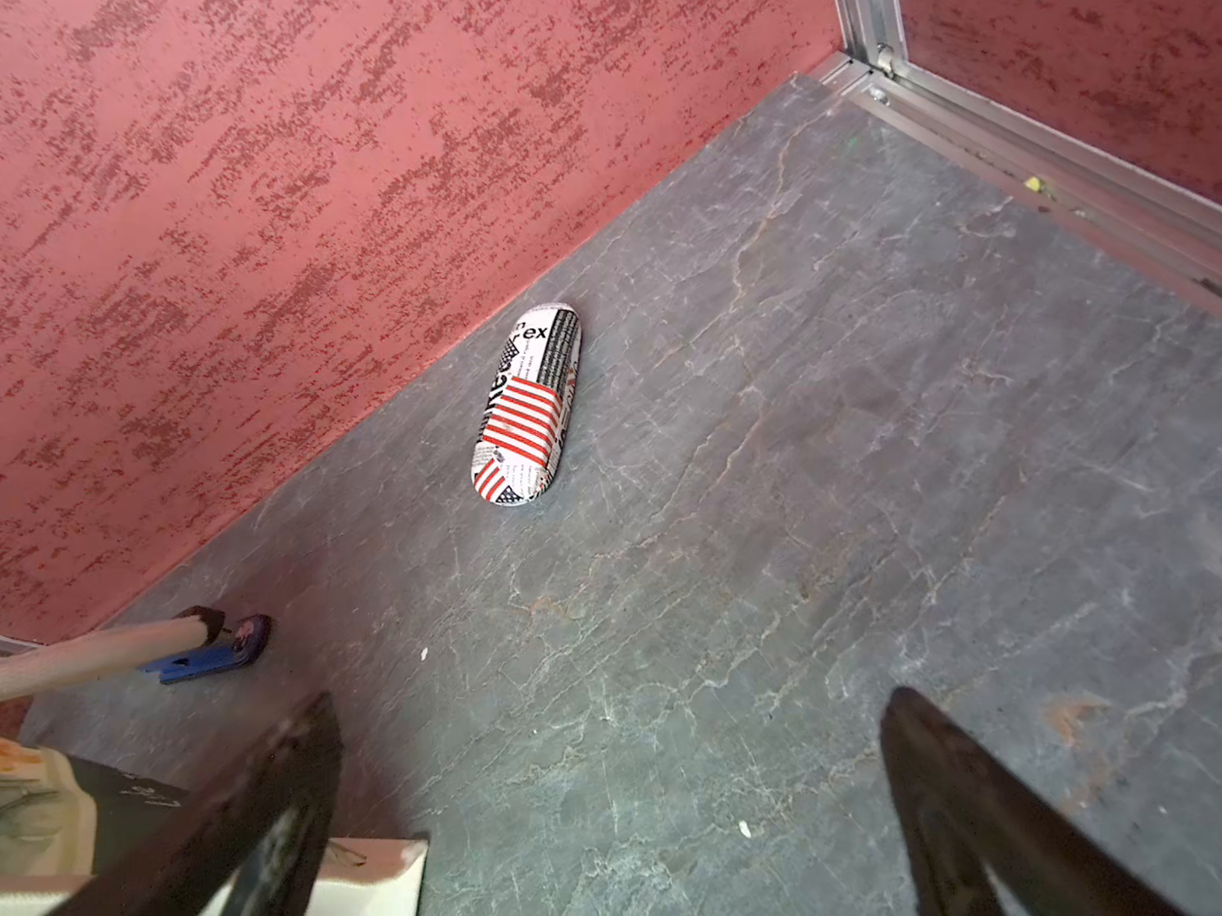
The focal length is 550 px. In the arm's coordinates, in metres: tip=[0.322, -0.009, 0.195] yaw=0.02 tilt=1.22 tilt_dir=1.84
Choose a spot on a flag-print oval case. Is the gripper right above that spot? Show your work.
Flag-print oval case: pixel (528, 403)
Where the gripper would land: (864, 821)
Error right in the picture ~ -0.156 m
Error up in the picture ~ 0.233 m
Picture right, in the arm's axes = (cos(yaw), sin(yaw)) = (cos(0.02), sin(0.02)) = (1.000, 0.020)
Picture up, in the arm's axes = (-sin(yaw), cos(yaw)) = (-0.020, 1.000)
Move = error right * picture right + error up * picture up = -0.156 * (1.000, 0.020) + 0.233 * (-0.020, 1.000) = (-0.161, 0.230) m
Target = tip + move = (0.322, -0.009) + (-0.161, 0.230) = (0.161, 0.221) m
Distance to move = sqrt((-0.161)**2 + 0.230**2) = 0.281 m
Lined up (within 0.02 m)? 0.281 >= 0.02, so no
